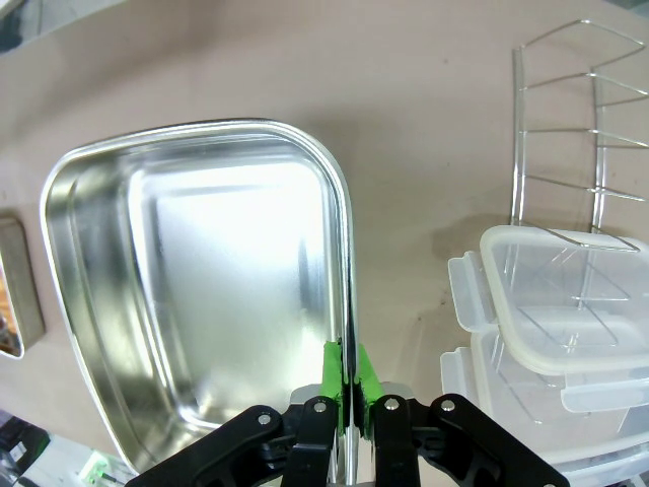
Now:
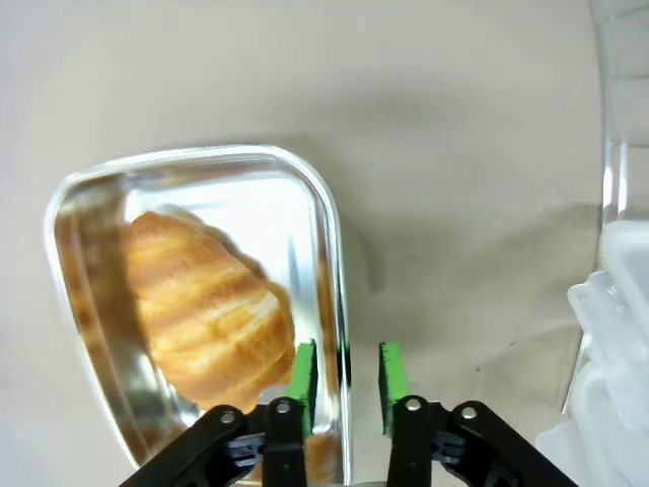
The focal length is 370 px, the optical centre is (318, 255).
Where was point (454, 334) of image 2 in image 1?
[407, 290]
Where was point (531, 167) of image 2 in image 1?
[457, 192]
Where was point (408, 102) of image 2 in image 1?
[383, 151]
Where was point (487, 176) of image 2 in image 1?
[428, 195]
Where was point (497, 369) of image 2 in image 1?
[436, 318]
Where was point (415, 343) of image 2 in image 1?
[382, 294]
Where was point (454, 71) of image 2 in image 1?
[412, 133]
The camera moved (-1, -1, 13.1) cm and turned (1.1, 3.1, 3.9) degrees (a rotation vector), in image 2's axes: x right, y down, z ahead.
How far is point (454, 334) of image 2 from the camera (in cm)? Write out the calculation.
Match in image 1: (407, 290)
Lens distortion: too large to triangulate
Estimated depth ≈ 18.5 cm
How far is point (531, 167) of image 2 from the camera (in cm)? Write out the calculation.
Match in image 1: (457, 192)
Lens distortion: too large to triangulate
Estimated depth ≈ 15.5 cm
